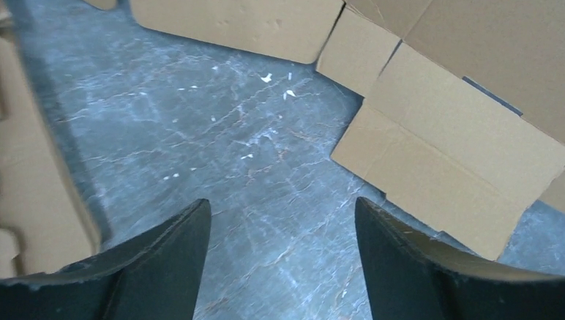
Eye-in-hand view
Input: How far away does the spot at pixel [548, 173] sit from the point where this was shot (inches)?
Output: approximately 10.6 inches
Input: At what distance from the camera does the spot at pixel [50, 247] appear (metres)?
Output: approximately 0.186 metres
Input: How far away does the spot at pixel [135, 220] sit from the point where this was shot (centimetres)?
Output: approximately 22.6 centimetres
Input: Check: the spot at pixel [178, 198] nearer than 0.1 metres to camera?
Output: no
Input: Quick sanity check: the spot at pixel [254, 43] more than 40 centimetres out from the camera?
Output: no
